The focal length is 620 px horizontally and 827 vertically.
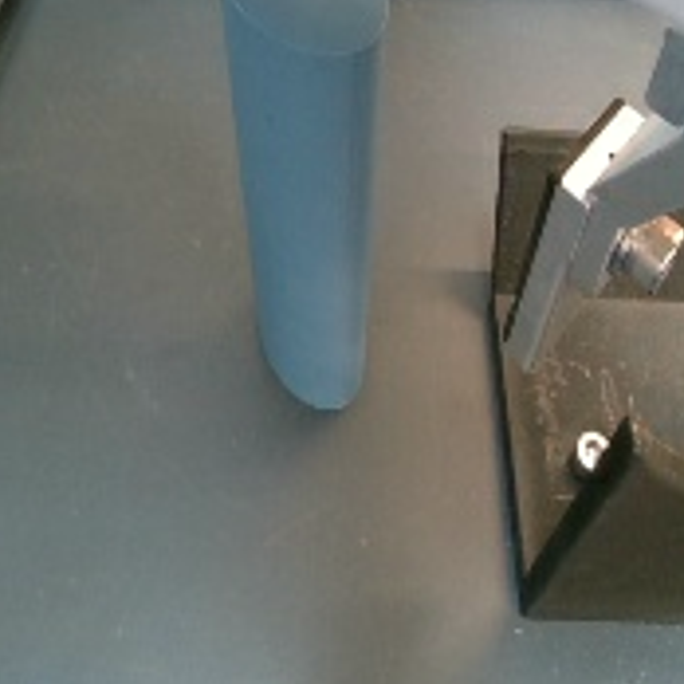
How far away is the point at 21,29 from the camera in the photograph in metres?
0.27

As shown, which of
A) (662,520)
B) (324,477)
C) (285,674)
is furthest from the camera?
(324,477)

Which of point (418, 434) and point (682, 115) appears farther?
point (418, 434)

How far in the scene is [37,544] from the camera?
174 mm

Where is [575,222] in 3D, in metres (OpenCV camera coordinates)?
(0.041, -0.016, 0.107)

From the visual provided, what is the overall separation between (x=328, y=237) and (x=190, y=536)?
0.08 metres

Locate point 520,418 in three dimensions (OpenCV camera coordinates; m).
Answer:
(0.054, 0.017, 0.186)

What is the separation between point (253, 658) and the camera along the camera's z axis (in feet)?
0.54

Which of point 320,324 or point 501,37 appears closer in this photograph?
point 320,324

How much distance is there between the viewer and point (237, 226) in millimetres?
223

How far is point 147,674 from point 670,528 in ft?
0.42

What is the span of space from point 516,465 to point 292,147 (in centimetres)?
10.0

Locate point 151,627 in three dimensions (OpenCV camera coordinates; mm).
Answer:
(-50, 56, 166)

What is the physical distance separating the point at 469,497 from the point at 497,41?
0.542 ft

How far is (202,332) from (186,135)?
72mm

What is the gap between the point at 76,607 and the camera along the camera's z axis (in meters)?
0.17

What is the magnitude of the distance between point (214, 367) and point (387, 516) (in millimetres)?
65

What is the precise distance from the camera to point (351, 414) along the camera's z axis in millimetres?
193

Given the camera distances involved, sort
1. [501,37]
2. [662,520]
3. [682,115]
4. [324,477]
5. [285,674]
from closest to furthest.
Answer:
[682,115], [662,520], [285,674], [324,477], [501,37]

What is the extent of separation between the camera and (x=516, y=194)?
0.20 m

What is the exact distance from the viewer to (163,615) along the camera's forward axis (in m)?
0.17

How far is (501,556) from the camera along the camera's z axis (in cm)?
17.5

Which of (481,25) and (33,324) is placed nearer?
(33,324)
